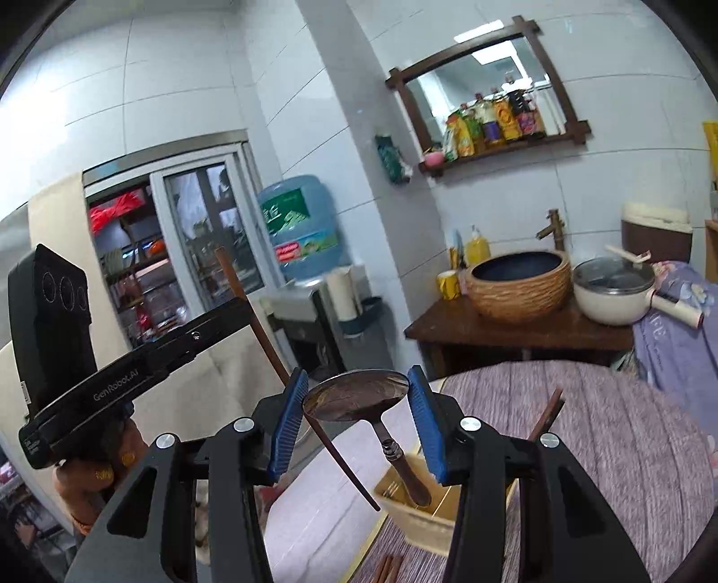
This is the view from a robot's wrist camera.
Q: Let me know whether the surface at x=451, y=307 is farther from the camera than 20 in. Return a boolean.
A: True
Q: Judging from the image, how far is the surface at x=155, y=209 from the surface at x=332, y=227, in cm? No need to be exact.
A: Approximately 81 cm.
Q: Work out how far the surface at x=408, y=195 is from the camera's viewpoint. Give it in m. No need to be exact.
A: Approximately 1.05 m.
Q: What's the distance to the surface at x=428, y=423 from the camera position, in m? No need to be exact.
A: Approximately 0.08 m.
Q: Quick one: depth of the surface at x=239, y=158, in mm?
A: Approximately 1059 mm.
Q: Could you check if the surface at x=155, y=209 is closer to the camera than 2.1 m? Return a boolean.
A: True
